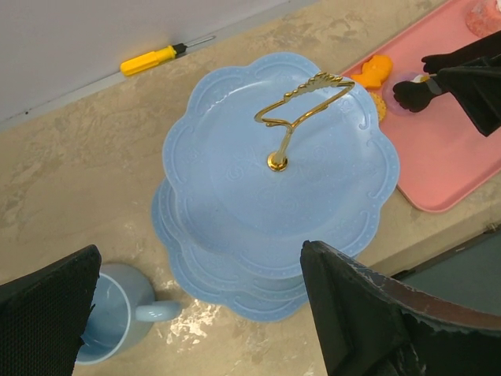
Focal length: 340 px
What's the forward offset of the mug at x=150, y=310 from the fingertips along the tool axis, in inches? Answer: 2.5 inches.
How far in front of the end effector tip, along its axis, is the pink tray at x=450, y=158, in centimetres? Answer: 24.6 centimetres.
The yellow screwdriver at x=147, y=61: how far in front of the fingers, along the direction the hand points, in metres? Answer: 0.391 metres.
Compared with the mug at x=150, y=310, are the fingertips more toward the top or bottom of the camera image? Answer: Top.
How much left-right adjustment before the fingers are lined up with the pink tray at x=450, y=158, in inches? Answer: 12.0 inches right.
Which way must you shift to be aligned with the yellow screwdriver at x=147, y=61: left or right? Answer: Left.
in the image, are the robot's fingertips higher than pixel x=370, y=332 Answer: Yes.
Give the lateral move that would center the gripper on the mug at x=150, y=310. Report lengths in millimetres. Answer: 68 millimetres left.
